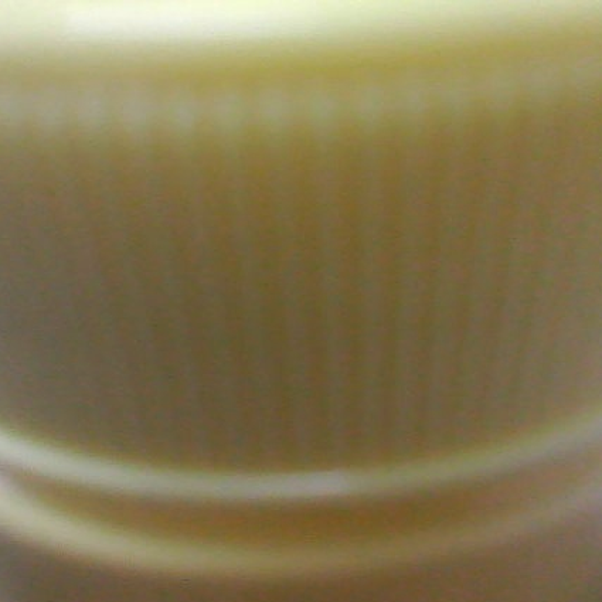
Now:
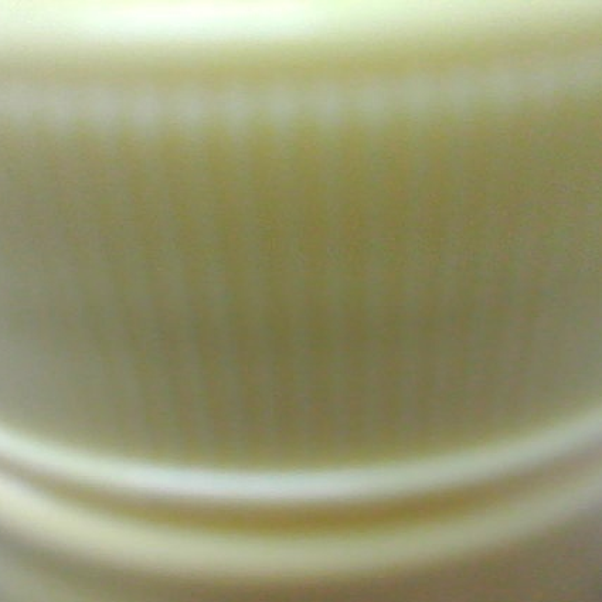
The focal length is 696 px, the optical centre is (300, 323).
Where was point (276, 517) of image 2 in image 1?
moved
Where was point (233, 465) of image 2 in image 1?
moved
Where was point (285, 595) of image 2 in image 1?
moved
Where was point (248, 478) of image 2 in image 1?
moved
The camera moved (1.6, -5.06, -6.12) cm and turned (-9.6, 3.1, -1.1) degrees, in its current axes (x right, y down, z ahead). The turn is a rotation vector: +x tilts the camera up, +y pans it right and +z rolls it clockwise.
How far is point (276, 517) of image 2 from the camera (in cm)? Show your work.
Match in image 1: it moved, so can't triangulate
Depth by eye ≈ 6.3 cm
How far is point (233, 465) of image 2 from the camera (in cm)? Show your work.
Match in image 1: it moved, so can't triangulate
Depth by eye ≈ 7.0 cm
